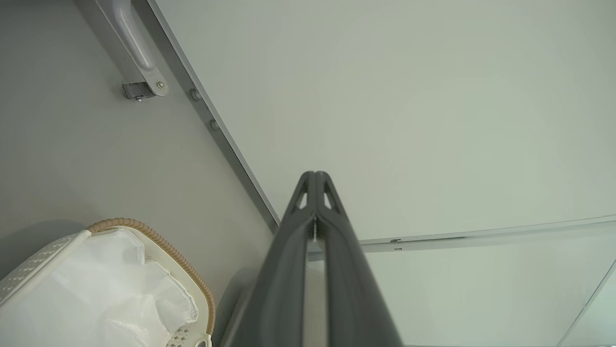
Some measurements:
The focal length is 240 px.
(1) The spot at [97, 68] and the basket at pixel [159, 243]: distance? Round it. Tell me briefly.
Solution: About 38 cm apart.
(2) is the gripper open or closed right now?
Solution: the gripper is closed, with its fingertips touching.
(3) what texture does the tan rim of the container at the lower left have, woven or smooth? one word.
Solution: woven
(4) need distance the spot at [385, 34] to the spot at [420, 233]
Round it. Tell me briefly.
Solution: Looks like 63 cm.
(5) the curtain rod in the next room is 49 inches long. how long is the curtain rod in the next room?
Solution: it's 49 inches long.
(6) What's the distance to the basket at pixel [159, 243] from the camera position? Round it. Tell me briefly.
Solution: About 36 cm.
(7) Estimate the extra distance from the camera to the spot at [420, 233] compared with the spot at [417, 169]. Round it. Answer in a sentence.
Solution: The gap is 14 cm.
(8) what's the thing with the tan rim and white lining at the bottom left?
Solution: a lined basket
